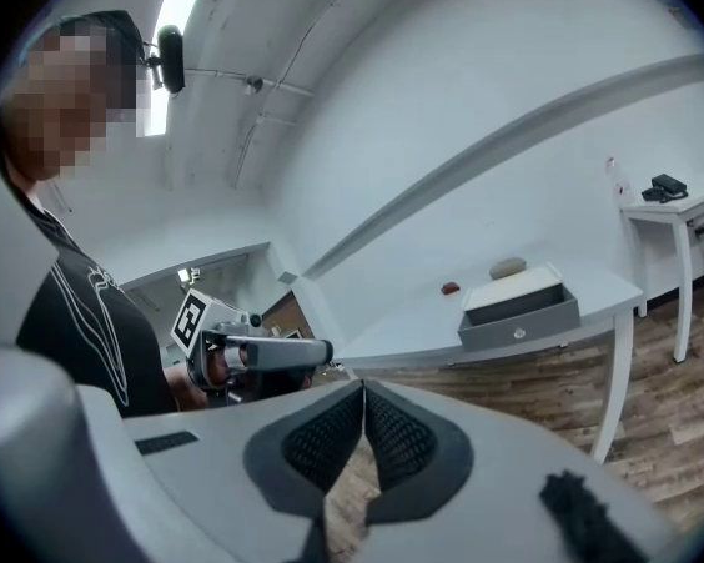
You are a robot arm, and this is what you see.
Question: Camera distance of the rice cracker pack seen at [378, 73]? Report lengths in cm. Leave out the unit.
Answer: Can't see any rice cracker pack

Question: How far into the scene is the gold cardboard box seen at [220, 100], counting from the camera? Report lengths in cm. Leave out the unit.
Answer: Not found

Question: Give the pixel coordinates of any box.
Answer: [518, 303]

